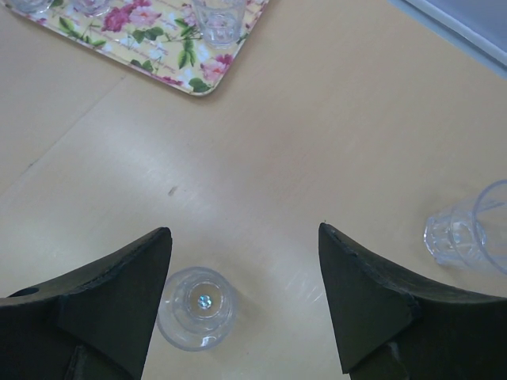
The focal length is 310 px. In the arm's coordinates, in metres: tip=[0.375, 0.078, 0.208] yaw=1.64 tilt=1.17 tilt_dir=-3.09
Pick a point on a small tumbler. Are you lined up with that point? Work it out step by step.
Small tumbler: at (219, 16)
Spot straight below the gripper: (243, 261)
Offset right in the image ≈ -0.028 m
Offset up in the image ≈ 0.273 m
Image right, in the arm's axes = (cos(yaw), sin(yaw)) = (cos(1.64), sin(1.64)) = (-0.069, 0.998)
Image up, in the arm's axes = (-sin(yaw), cos(yaw)) = (-0.998, -0.069)
Move = offset right · image right + offset up · image up = -0.028 · (-0.069, 0.998) + 0.273 · (-0.998, -0.069) = (-0.271, -0.047) m
Target = tip + move = (0.375, 0.078) + (-0.271, -0.047) = (0.104, 0.031) m
Length of the move = √((-0.271)² + (-0.047)²) = 0.275 m
Lined up (within 0.02 m)? 0.275 ≥ 0.02, so no
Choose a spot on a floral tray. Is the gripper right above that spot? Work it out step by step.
Floral tray: at (152, 36)
Spot straight below the gripper: (243, 261)
Offset right in the image ≈ -0.111 m
Offset up in the image ≈ 0.266 m
Image right, in the arm's axes = (cos(yaw), sin(yaw)) = (cos(1.64), sin(1.64)) = (-0.069, 0.998)
Image up, in the arm's axes = (-sin(yaw), cos(yaw)) = (-0.998, -0.069)
Move = offset right · image right + offset up · image up = -0.111 · (-0.069, 0.998) + 0.266 · (-0.998, -0.069) = (-0.258, -0.129) m
Target = tip + move = (0.375, 0.078) + (-0.258, -0.129) = (0.117, -0.051) m
Length of the move = √((-0.258)² + (-0.129)²) = 0.288 m
Lined up (within 0.02 m)? 0.288 ≥ 0.02, so no
